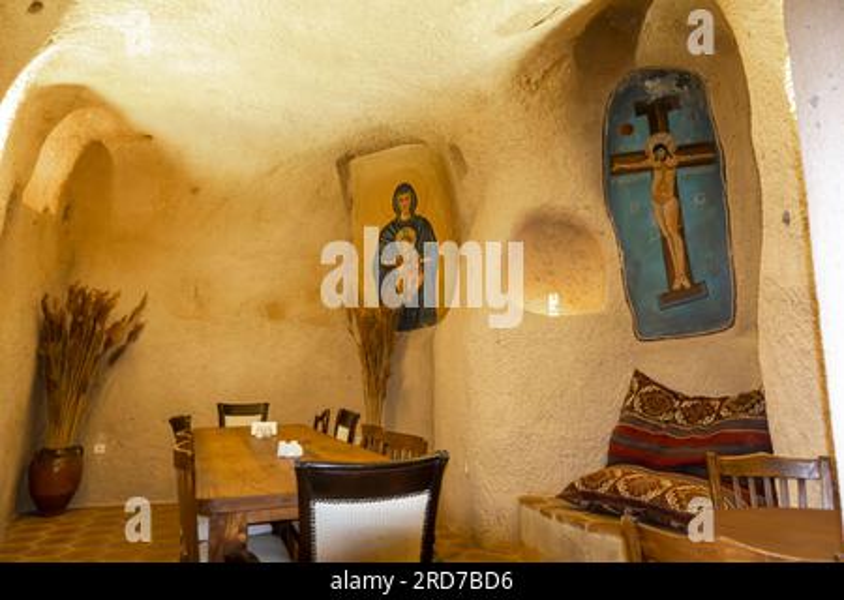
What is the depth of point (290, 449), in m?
2.43
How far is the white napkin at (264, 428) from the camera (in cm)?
320.3
